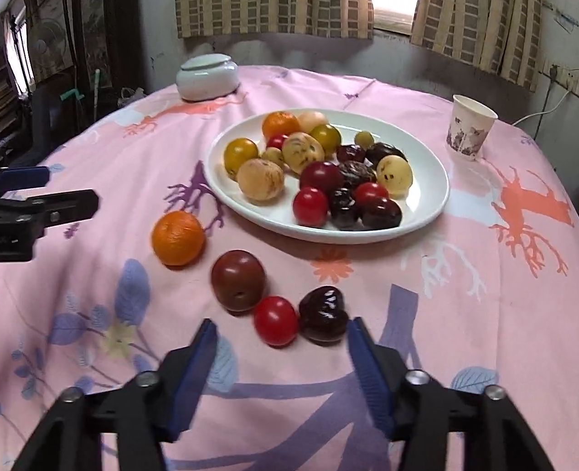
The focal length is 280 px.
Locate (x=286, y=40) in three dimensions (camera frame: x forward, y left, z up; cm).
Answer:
(99.6, 1.0, 84.1)

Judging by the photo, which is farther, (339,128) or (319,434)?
(339,128)

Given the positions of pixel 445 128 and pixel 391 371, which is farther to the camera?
pixel 445 128

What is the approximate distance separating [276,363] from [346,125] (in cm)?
31.9

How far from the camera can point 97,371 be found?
0.145 m

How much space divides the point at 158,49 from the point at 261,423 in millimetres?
1792

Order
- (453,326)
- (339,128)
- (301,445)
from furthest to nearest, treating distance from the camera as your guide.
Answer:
(339,128) → (453,326) → (301,445)

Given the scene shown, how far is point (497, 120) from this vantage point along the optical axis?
472 millimetres

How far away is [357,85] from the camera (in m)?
0.543

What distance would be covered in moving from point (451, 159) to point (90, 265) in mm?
454

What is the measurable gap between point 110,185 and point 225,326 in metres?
0.261

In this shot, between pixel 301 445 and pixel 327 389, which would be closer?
pixel 301 445

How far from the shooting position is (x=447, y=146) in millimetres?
361

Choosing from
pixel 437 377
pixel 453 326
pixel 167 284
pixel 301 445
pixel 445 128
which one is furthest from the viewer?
pixel 445 128

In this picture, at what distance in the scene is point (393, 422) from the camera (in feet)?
0.190

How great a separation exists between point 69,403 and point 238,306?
5.08 inches

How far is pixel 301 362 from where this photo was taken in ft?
0.537

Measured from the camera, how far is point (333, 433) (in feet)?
0.426

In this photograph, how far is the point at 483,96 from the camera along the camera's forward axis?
2.557ft

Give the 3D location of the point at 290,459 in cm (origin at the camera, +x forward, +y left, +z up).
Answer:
(11.9, -0.1, -12.3)

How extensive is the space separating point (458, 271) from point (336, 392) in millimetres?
146

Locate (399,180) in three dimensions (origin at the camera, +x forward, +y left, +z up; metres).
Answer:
(0.252, -0.105, 0.054)

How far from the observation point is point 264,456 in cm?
12.0
